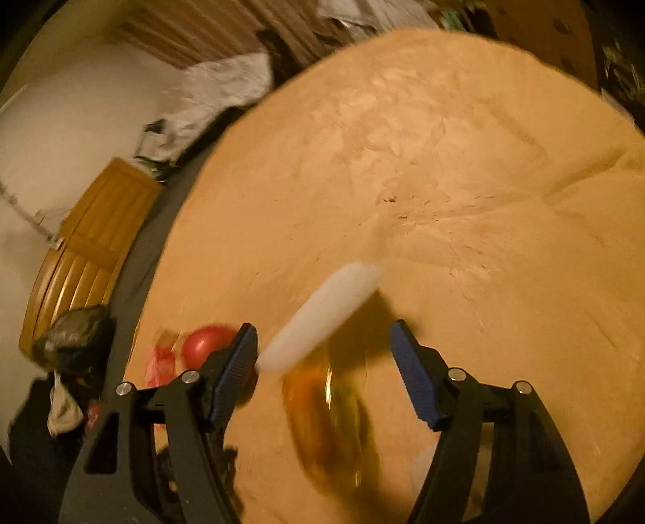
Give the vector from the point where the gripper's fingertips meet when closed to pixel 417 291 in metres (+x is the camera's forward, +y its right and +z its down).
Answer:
(0.040, 0.065, -0.018)

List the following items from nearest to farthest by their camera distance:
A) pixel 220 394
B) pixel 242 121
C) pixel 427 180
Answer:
pixel 220 394, pixel 427 180, pixel 242 121

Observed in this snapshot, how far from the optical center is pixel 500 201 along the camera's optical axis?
0.511ft

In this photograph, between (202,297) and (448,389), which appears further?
(202,297)

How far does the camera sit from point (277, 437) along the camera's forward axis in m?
0.175

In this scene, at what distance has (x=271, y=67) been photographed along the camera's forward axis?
1446 mm

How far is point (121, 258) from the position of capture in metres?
1.160

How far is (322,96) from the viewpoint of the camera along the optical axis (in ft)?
1.752

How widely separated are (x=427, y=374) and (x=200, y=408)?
0.076 metres

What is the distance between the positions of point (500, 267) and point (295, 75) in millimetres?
2261

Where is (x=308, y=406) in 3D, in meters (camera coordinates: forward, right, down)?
(0.136, -0.011, 0.088)

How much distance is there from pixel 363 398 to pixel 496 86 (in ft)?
1.322

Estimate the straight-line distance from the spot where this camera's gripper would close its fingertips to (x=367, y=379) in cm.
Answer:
6.0

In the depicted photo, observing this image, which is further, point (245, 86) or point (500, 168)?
point (245, 86)

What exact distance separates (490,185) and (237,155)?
2.338 ft

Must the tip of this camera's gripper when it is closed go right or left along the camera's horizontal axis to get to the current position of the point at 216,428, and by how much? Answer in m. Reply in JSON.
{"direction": "left", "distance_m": 0.034}

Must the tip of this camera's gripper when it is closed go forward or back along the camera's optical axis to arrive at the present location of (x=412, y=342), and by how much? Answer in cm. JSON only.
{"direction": "back", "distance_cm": 3.7}

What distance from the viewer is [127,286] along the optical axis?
83.2cm

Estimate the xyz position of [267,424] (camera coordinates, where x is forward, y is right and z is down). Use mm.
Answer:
(188, -53, 145)

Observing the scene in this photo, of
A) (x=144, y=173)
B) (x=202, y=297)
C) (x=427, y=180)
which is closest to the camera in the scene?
(x=427, y=180)

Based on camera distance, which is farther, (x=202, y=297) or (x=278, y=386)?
(x=202, y=297)

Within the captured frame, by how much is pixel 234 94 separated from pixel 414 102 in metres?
1.807

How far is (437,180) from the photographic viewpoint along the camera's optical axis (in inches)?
8.02

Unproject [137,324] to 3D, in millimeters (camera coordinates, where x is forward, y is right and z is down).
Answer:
(529, -528, 165)

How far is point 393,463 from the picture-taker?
0.117 metres

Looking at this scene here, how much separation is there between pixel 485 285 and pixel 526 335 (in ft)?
0.151

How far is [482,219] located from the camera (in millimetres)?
161
